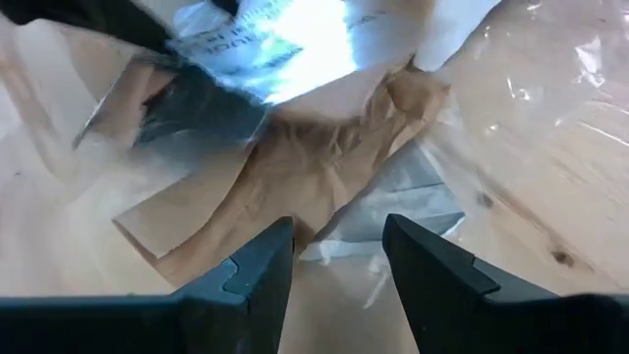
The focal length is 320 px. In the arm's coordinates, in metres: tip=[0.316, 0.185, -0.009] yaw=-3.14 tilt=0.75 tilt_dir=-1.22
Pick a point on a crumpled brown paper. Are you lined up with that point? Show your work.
Crumpled brown paper: at (314, 162)
Going straight down, the gripper lands at: (347, 233)
Error right in the image ≈ -0.012 m
Error up in the image ≈ 0.028 m
Image right, in the arm's axes = (cos(yaw), sin(yaw)) = (cos(-3.14), sin(-3.14)) = (-1.000, -0.002)
Image up, in the arm's axes = (-sin(yaw), cos(yaw)) = (0.002, -1.000)
Move = error right · image right + error up · image up = -0.012 · (-1.000, -0.002) + 0.028 · (0.002, -1.000) = (0.012, -0.028) m
New position = tip + move = (0.316, 0.185) + (0.012, -0.028) = (0.328, 0.157) m
Distance to move = √(0.012² + (-0.028)²) = 0.030 m
Lined up (within 0.02 m)? 0.030 ≥ 0.02, so no
